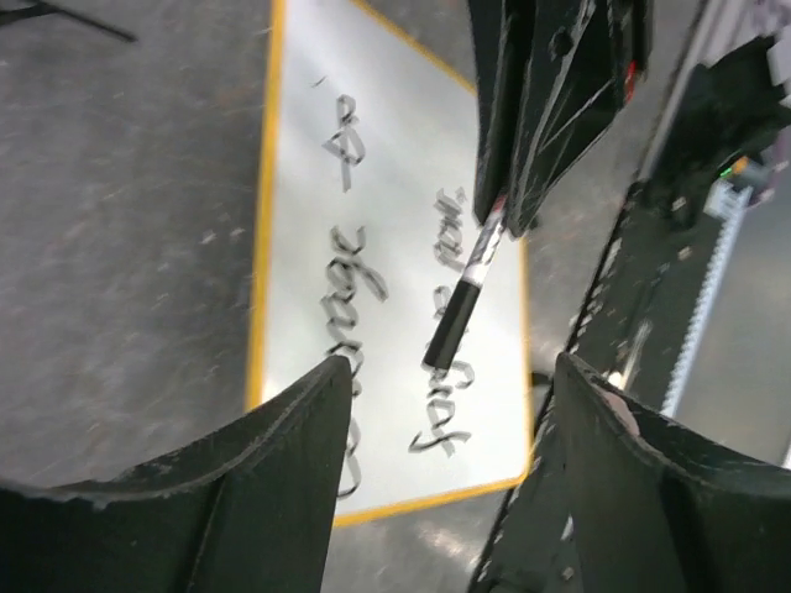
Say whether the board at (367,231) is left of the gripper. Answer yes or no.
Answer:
Yes.
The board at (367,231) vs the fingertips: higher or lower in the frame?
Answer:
Higher.
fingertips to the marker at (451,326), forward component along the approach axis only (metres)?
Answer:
About 0.054 metres.
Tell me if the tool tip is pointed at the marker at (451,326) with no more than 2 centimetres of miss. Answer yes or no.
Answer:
No.
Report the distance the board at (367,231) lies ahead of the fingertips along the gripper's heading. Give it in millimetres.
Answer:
About 178 millimetres.
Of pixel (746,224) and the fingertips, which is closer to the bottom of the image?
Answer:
The fingertips.
